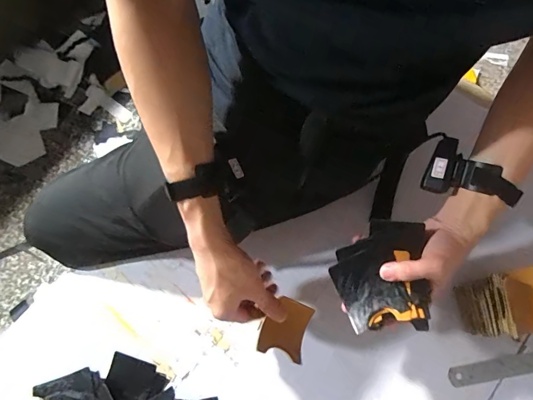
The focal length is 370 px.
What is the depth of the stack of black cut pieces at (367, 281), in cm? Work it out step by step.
Endpoints: (377, 220), (377, 329)
True size: about 13.0 cm
Size in the image = 329 - 220 = 109 px
Depth = focal length * true size / size in the image = 370 * 13.0 / 109 = 44.1 cm
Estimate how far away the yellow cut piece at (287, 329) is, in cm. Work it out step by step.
Endpoints: (282, 295), (264, 353)
True size: about 8.1 cm
Size in the image = sqrt((282 - 264)^2 + (353 - 295)^2) = 61 px
Depth = focal length * true size / size in the image = 370 * 8.1 / 61 = 49.1 cm
